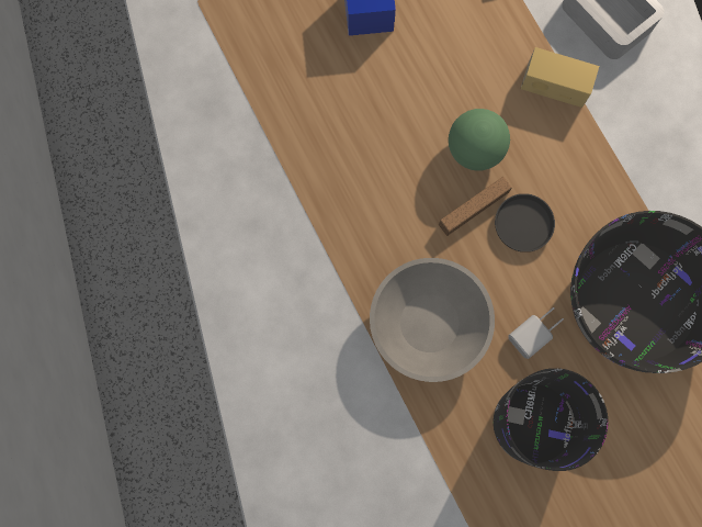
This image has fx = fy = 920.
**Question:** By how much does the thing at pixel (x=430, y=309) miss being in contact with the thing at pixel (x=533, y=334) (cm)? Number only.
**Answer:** 2.5

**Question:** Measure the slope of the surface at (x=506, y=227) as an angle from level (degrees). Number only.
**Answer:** 0

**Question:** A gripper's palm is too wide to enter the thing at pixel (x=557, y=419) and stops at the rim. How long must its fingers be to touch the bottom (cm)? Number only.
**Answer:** 9.6

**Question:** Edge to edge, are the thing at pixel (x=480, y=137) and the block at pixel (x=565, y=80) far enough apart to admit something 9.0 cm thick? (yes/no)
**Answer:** no

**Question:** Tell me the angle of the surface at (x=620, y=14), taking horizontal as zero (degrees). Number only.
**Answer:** 0

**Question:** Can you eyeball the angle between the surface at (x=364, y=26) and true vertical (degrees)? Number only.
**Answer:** 0

